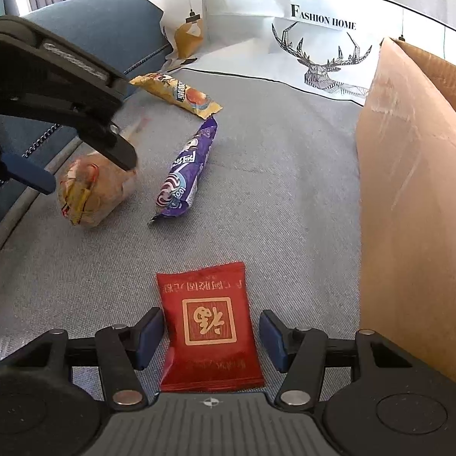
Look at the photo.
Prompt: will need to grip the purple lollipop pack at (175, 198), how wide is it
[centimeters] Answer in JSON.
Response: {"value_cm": 2.3}

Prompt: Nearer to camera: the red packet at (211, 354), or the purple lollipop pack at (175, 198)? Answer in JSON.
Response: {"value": "red packet"}

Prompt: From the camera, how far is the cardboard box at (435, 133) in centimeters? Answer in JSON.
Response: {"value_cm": 9.7}

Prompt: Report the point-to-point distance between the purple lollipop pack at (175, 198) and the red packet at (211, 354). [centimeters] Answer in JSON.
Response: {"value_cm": 11.2}

